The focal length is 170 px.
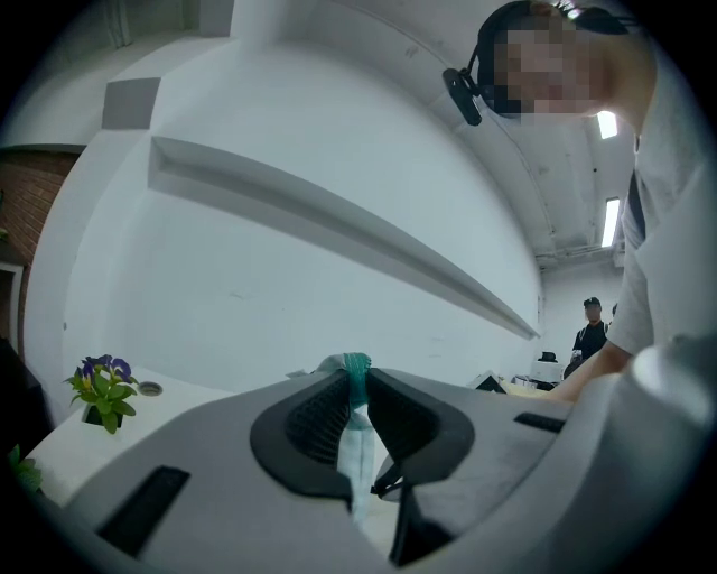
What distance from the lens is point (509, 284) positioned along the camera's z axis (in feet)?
4.425

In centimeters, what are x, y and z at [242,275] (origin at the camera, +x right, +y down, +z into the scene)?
(-41.8, -4.0, 55.1)

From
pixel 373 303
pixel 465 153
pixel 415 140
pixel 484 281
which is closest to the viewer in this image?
pixel 373 303

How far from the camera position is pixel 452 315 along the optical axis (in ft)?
3.475

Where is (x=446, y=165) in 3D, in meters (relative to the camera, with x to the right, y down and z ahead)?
(0.664, -0.898, 1.014)

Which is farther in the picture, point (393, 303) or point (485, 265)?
point (485, 265)

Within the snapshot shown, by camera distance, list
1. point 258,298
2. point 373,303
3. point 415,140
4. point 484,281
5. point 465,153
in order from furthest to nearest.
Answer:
point 465,153, point 484,281, point 415,140, point 373,303, point 258,298

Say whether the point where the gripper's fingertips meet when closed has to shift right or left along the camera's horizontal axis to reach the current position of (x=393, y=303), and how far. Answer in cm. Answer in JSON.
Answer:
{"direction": "right", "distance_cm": 17.8}

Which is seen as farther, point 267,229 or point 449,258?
point 449,258

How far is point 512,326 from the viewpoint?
1718mm

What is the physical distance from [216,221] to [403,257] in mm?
886

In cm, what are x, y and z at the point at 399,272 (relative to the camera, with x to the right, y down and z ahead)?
(22.4, -7.0, 87.8)

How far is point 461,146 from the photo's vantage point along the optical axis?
1278mm

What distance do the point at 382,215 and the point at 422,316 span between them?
60.0cm

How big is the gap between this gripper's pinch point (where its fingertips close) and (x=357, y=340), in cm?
64.7

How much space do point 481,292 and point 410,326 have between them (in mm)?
743

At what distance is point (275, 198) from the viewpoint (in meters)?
0.624

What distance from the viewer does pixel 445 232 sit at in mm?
863

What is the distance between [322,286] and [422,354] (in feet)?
2.272

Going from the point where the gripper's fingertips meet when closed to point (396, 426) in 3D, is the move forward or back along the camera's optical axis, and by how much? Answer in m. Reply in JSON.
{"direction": "back", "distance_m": 0.033}

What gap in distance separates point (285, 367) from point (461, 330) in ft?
3.786

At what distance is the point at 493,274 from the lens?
1153 millimetres

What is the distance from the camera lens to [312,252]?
2.225 ft

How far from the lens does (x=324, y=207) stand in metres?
0.675

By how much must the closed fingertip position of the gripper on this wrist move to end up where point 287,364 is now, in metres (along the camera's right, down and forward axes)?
(-0.272, 0.246, 0.475)

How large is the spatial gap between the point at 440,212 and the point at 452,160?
0.694 m

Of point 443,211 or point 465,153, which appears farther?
point 465,153
